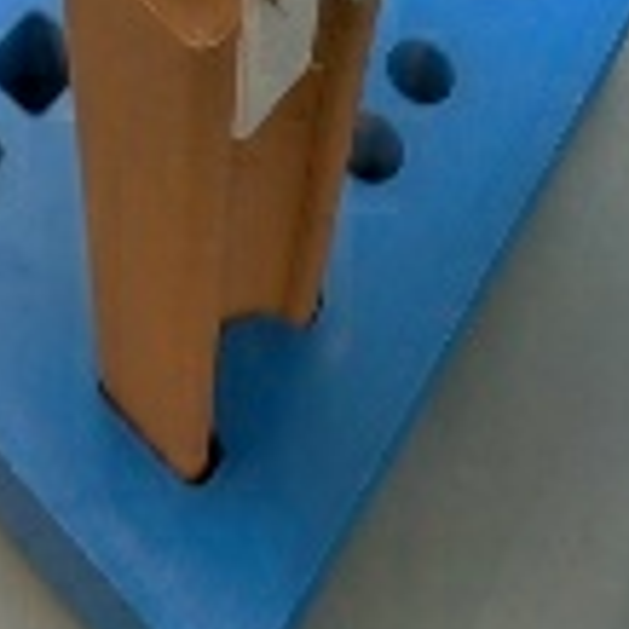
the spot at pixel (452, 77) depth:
0.254 meters
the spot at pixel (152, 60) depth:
0.120 meters
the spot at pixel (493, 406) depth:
0.280 meters
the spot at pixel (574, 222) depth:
0.311 meters
